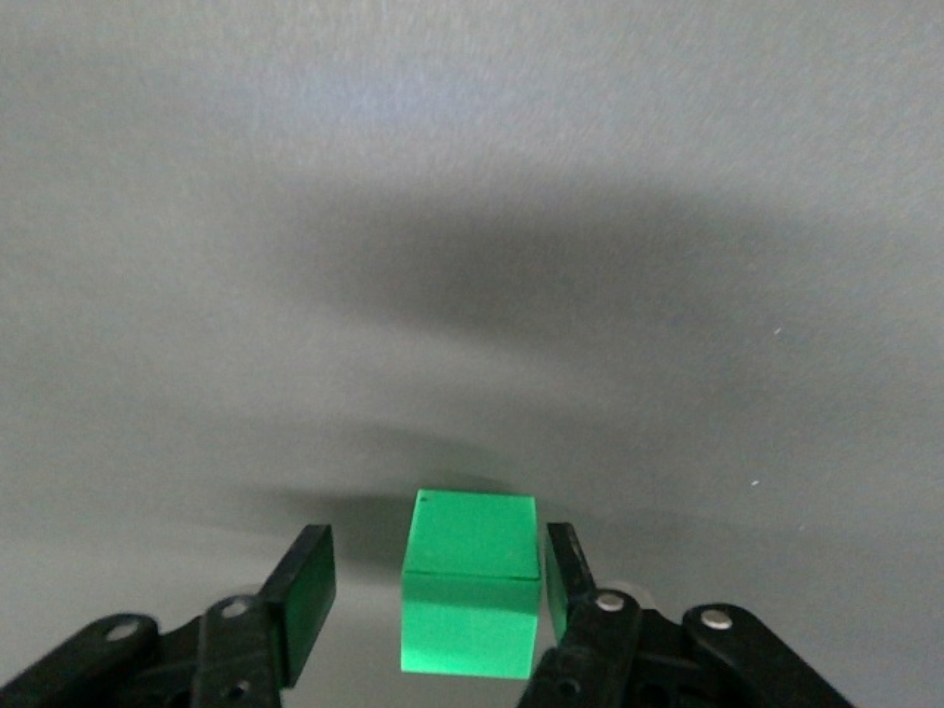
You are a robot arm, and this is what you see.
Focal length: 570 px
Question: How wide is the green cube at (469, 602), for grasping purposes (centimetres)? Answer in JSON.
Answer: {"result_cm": 3.3}

